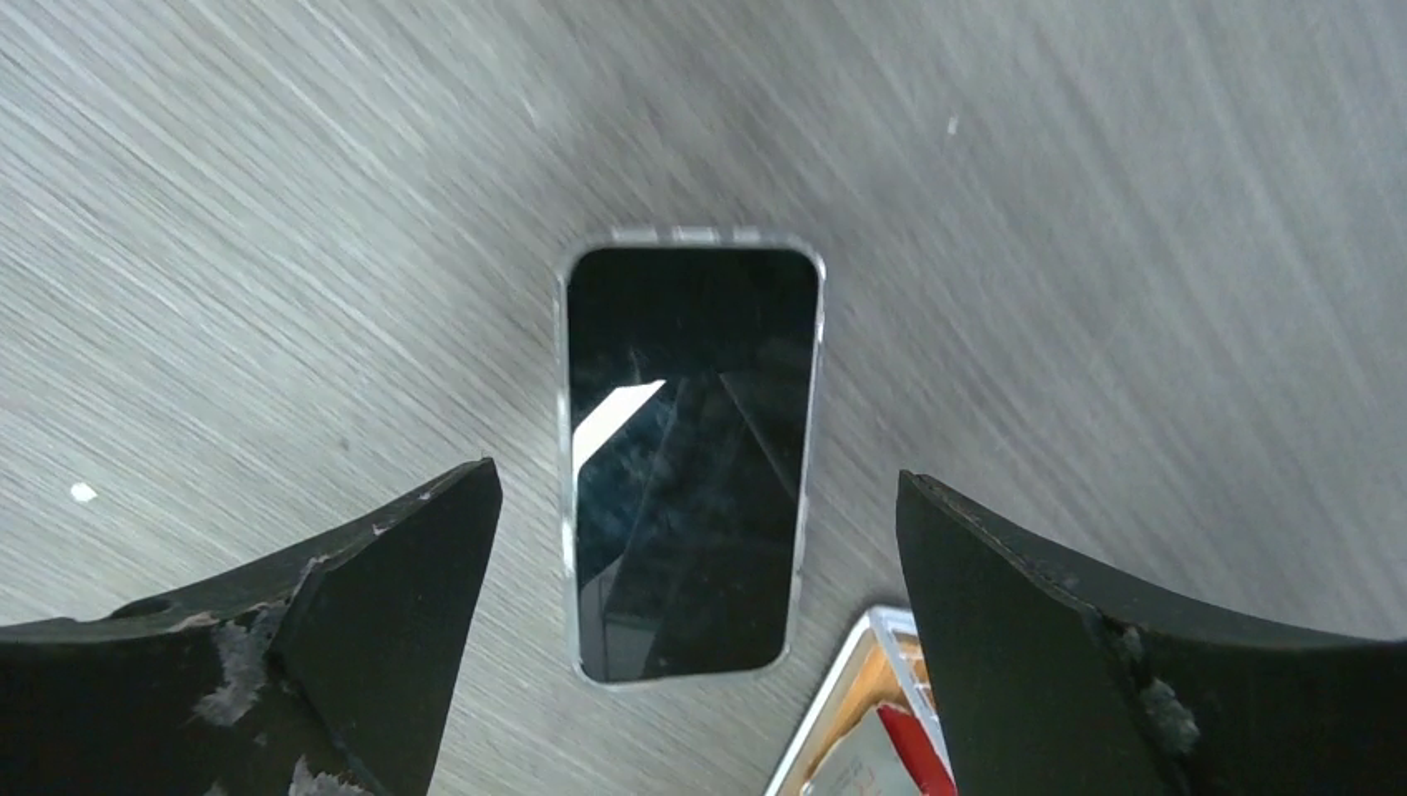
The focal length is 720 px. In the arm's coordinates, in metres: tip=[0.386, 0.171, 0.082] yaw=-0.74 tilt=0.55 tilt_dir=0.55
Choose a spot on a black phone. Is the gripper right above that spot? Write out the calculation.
Black phone: pixel (691, 310)
Going straight down, the gripper lands at: (662, 388)
Error right in the picture ~ 0.008 m
Error up in the picture ~ 0.022 m
Picture right, in the arm's axes = (cos(yaw), sin(yaw)) = (cos(-0.74), sin(-0.74)) = (0.738, -0.674)
Picture up, in the arm's axes = (-sin(yaw), cos(yaw)) = (0.674, 0.738)
Move = error right * picture right + error up * picture up = 0.008 * (0.738, -0.674) + 0.022 * (0.674, 0.738) = (0.021, 0.011) m
New position = tip + move = (0.386, 0.171) + (0.021, 0.011) = (0.407, 0.182) m
Length of the move = sqrt(0.021**2 + 0.011**2) = 0.024 m
Lined up (within 0.02 m)? 0.024 >= 0.02, so no
